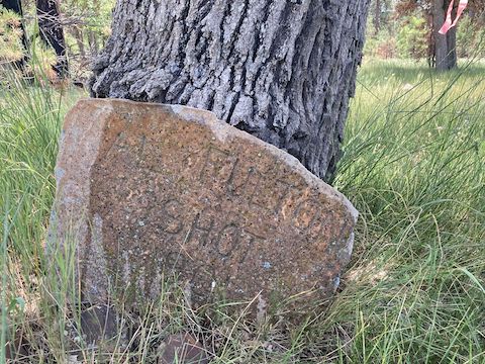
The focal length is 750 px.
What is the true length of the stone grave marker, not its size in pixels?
About 1.8 feet
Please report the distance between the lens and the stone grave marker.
About 4.5 feet
